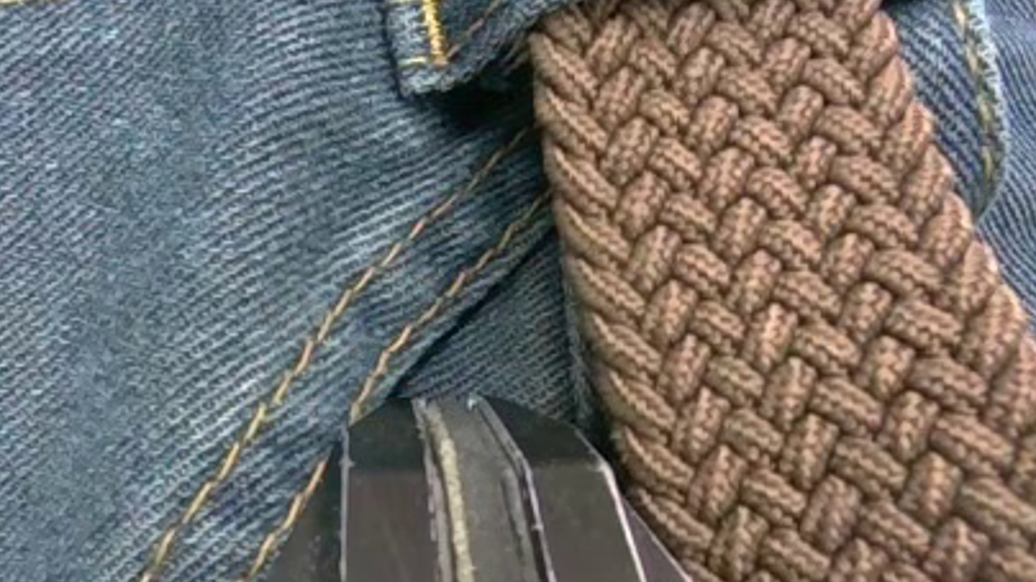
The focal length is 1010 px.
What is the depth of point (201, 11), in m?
0.10
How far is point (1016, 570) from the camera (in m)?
0.07
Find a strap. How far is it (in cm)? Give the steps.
Pixel: (839, 411)
Edges: (614, 429), (992, 257)
Span in pixels = √((992 - 614)² + (429 - 257)²) = 415 px
True span ≈ 3.3 cm
Depth = focal length · true span / span in pixels = 1010 · 3.3 / 415 = 8.0 cm
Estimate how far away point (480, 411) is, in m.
0.08
